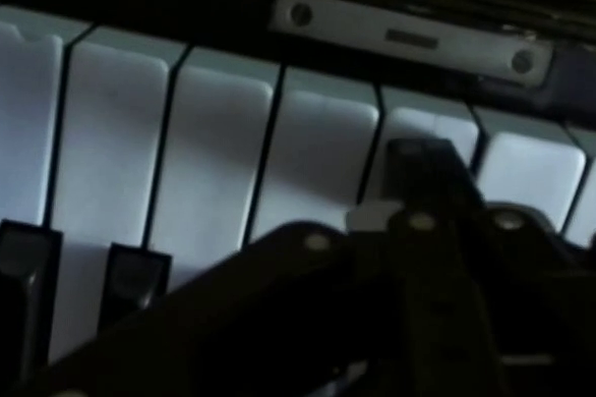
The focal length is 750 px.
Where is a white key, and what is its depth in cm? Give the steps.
Location: (119, 63)
Edges: (54, 188), (148, 209)
Size in the image = sqrt((148 - 54)^2 + (209 - 188)^2) = 96 px
Actual size ≈ 2.2 cm
Depth = focal length * actual size / size in the image = 750 * 2.2 / 96 = 17.2 cm
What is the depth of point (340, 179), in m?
0.171
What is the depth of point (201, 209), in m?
0.175
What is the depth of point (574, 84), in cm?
18.2
